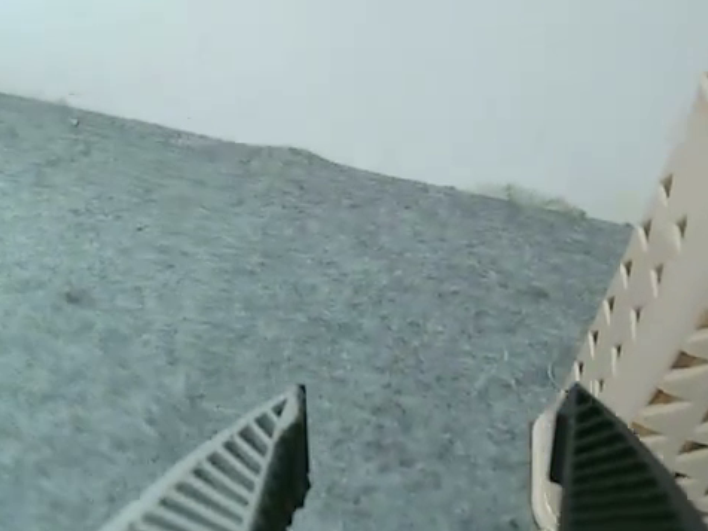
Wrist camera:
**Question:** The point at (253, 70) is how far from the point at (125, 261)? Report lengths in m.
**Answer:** Close to 0.198 m.

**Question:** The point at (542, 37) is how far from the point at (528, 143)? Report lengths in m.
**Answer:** Close to 0.068 m.

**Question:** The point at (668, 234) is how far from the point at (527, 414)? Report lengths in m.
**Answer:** Close to 0.118 m.

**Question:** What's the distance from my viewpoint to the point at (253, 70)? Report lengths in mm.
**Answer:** 479 mm.

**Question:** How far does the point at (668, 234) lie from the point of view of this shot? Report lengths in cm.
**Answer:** Looks like 18.4 cm.

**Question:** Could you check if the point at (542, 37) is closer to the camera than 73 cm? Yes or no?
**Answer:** yes

